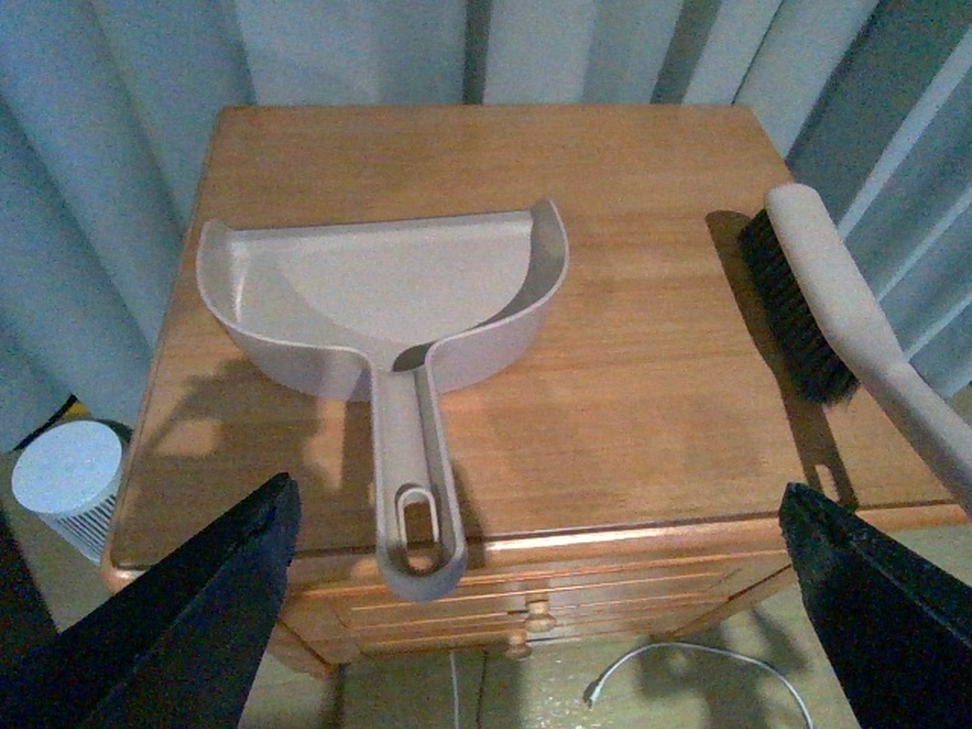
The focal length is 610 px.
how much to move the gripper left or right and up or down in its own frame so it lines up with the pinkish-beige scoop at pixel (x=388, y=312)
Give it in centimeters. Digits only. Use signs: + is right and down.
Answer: (-7.1, 9.2)
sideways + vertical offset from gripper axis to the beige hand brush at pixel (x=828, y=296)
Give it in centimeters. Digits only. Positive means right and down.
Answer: (19.0, 6.7)
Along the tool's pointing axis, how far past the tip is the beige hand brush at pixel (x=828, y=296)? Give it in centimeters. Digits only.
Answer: 24.5
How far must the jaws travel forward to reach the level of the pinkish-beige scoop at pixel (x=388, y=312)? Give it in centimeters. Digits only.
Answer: 27.8
